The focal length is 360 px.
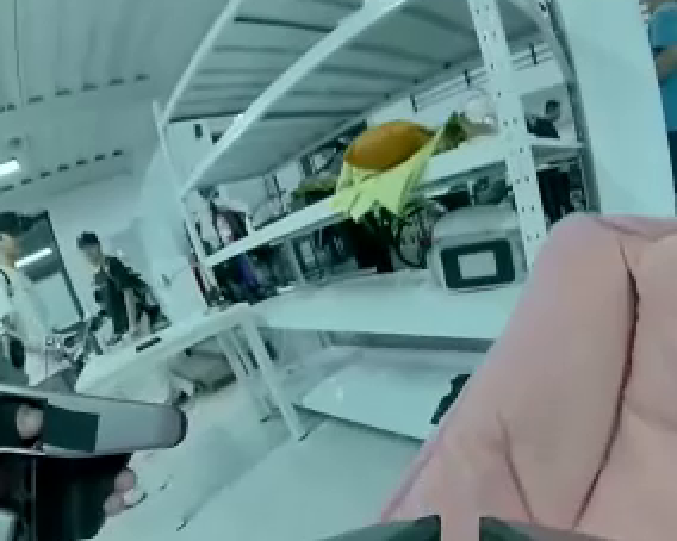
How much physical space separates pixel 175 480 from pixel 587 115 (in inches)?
99.10

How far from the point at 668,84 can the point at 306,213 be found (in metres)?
1.746

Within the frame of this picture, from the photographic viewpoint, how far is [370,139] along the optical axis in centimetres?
89.0

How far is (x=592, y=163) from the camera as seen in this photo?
885 mm

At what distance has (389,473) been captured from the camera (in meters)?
1.259

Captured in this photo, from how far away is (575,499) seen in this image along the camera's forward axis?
282mm

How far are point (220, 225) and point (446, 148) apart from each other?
1.637m

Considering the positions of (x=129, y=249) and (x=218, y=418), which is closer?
(x=218, y=418)

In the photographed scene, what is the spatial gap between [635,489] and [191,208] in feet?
7.503

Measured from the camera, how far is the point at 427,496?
332 mm

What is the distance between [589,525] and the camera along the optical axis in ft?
0.860

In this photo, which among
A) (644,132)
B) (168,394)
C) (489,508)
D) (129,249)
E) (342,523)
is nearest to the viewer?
(489,508)

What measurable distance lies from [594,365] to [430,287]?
1018mm

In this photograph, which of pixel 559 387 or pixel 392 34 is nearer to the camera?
pixel 559 387

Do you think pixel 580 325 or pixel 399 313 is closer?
pixel 580 325

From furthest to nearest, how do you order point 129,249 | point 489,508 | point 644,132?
point 129,249, point 644,132, point 489,508

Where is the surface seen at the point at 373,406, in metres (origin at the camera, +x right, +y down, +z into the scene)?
(0.132, 0.590, 1.519)

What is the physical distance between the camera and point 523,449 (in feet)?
1.045

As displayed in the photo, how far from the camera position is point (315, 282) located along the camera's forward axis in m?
2.349

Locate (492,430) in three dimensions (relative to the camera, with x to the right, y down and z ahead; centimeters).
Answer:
(16.0, 17.2, 33.8)

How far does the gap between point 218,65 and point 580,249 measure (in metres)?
1.748

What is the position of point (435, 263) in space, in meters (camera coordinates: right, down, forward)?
(0.301, -0.029, 1.134)

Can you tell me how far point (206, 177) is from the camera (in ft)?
6.145
